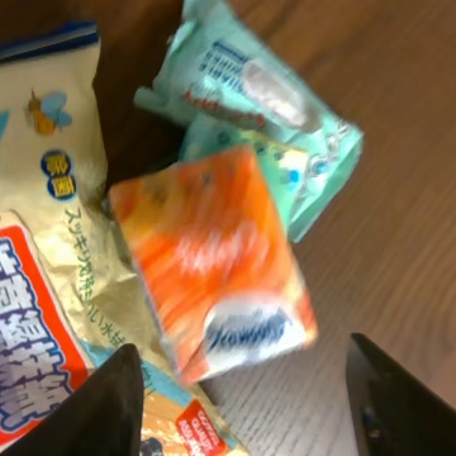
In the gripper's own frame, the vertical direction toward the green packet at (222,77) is up.
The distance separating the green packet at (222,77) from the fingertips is 5 inches.
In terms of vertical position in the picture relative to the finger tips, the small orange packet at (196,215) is further up.
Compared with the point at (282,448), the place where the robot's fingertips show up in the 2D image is higher.
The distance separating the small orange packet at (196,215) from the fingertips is 2 inches.
